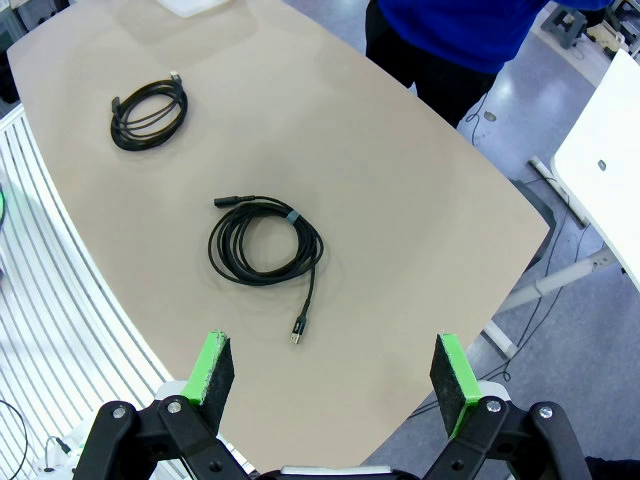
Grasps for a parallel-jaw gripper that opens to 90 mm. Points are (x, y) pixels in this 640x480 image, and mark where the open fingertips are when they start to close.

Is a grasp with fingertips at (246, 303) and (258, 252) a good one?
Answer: Yes

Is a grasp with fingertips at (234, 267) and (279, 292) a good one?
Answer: No

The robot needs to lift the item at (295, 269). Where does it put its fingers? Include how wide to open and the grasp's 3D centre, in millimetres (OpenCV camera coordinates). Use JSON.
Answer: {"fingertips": [[276, 291], [282, 259]], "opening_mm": 45, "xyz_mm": [-53, 37, 466]}

